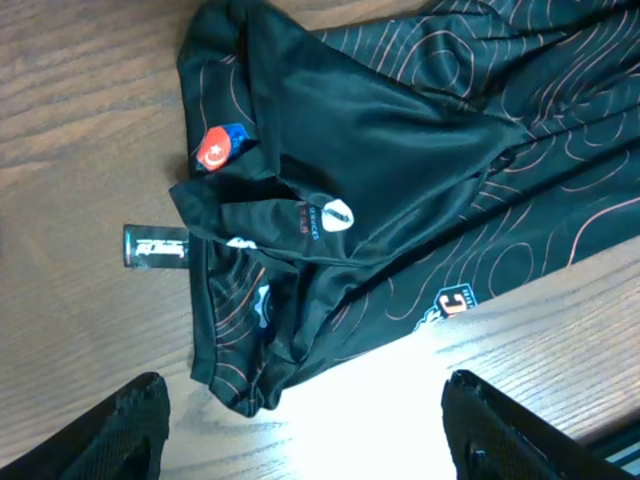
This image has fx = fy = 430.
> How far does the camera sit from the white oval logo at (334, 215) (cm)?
Roughly 27.1 centimeters from the viewpoint.
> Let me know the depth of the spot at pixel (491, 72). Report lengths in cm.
I'd say 32.0 centimeters.
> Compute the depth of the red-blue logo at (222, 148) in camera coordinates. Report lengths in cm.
The red-blue logo at (222, 148) sits about 28.6 centimeters away.
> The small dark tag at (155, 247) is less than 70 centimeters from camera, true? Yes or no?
Yes
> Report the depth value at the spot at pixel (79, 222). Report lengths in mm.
301 millimeters or so.
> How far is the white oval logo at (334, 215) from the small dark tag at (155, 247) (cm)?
Straight line: 13.5 centimeters.
